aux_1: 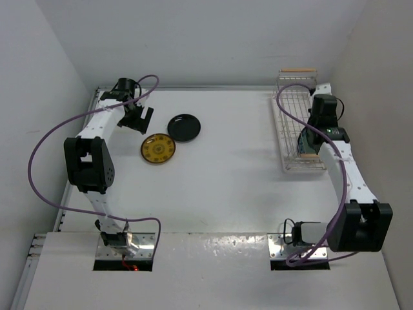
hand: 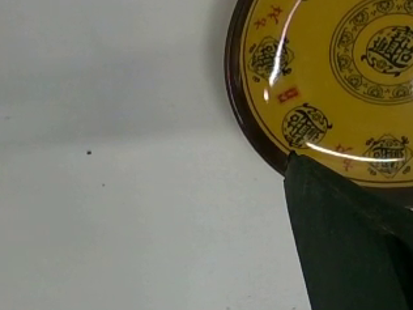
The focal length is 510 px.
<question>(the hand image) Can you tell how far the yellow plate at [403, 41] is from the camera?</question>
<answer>23 cm</answer>
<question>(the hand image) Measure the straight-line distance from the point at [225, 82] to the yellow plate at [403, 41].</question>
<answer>8 cm</answer>
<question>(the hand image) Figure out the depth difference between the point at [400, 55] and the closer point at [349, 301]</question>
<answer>13 cm</answer>
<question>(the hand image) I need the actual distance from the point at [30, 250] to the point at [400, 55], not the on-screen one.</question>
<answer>25 cm</answer>
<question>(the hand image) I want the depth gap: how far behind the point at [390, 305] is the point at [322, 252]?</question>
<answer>3 cm</answer>
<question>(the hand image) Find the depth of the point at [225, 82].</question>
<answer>24 cm</answer>
